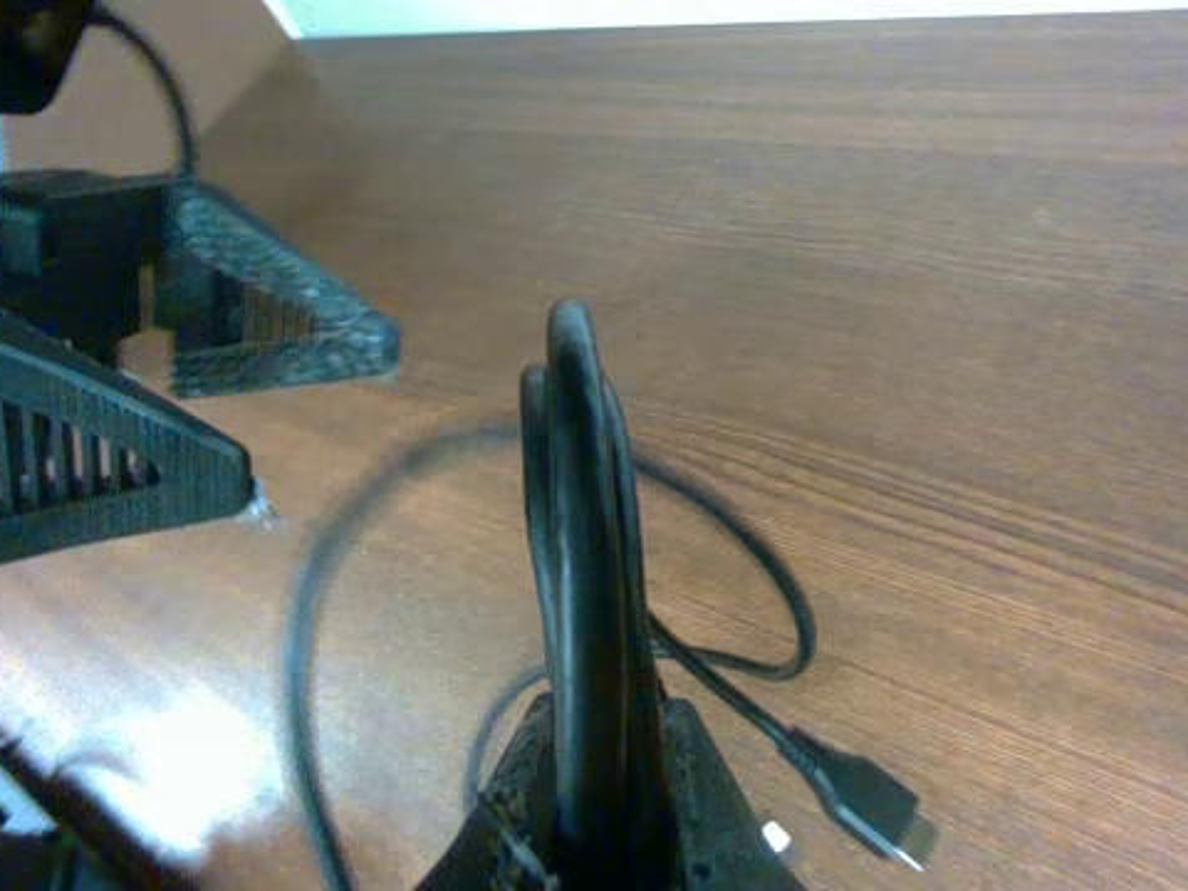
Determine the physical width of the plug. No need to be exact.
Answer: ~29 millimetres
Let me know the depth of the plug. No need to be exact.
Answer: ~335 millimetres
